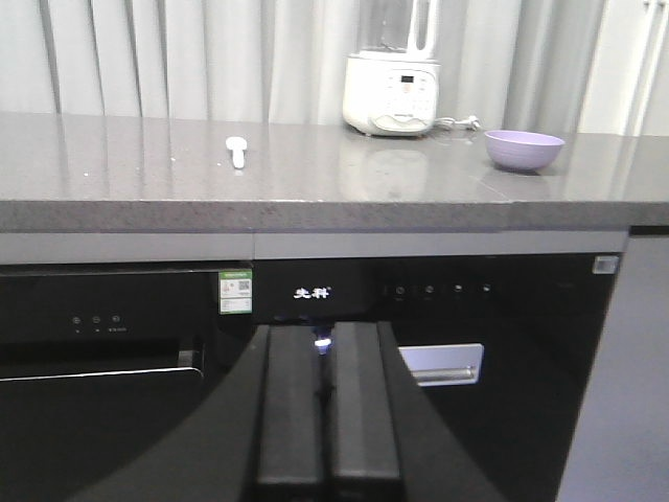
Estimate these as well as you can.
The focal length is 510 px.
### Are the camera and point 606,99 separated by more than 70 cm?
Yes.

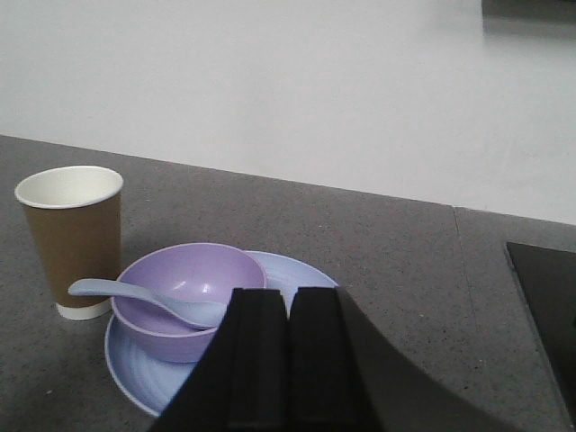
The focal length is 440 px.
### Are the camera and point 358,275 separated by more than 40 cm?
Yes.

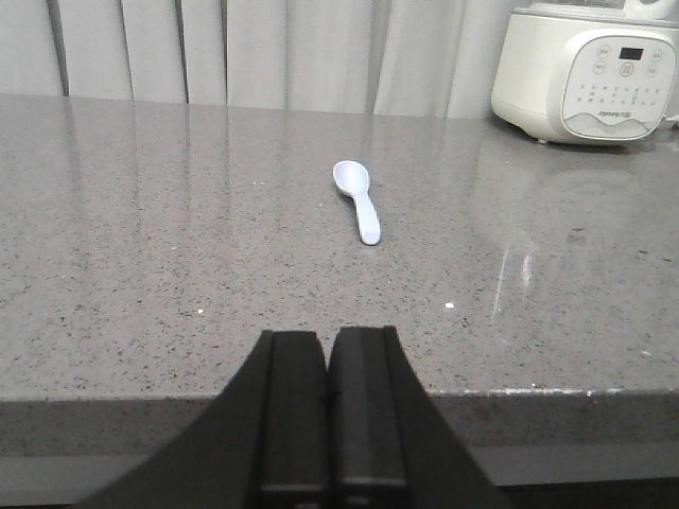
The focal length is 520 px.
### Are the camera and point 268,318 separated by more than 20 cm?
Yes.

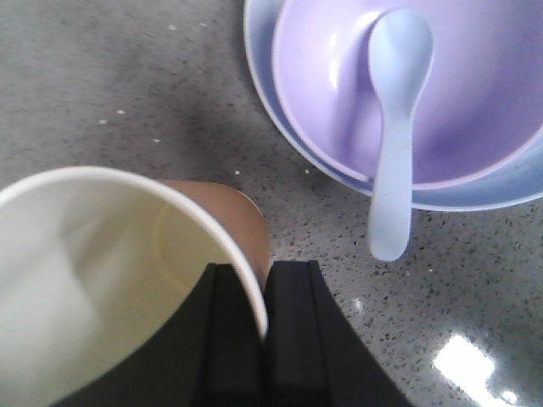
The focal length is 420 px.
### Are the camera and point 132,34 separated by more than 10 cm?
Yes.

